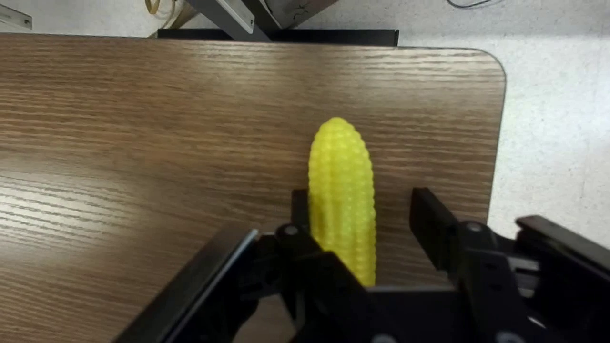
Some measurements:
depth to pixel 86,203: 8.6 inches
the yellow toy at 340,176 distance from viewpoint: 6.4 inches
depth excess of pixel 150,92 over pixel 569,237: 3.7 inches
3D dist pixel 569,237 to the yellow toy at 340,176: 3.4 inches
